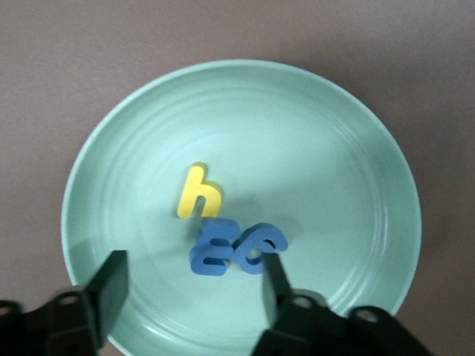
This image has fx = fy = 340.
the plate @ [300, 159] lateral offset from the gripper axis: Right: 6.0 cm
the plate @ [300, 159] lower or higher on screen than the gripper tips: Higher
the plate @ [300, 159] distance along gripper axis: 4.2 cm
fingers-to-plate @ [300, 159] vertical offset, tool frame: Up: 5.3 cm
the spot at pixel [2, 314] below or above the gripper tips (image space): Below
